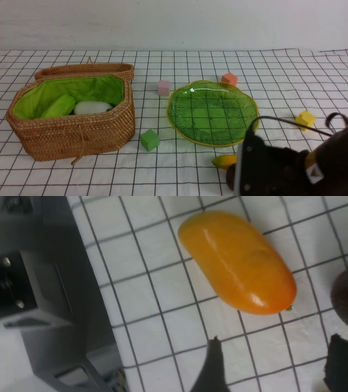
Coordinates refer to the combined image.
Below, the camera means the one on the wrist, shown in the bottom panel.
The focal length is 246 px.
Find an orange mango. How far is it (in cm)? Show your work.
Pixel: (236, 263)
Edge pixels: (204, 211), (275, 313)
Size in pixels = √((275 − 204)² + (313 − 211)²) = 124 px
Real size ≈ 11.6 cm
Distance = focal length × real size ÷ size in pixels = 246 × 11.6 ÷ 124 = 23.0 cm
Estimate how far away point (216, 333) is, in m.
0.27
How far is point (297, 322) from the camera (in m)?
0.27
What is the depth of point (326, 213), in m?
0.27
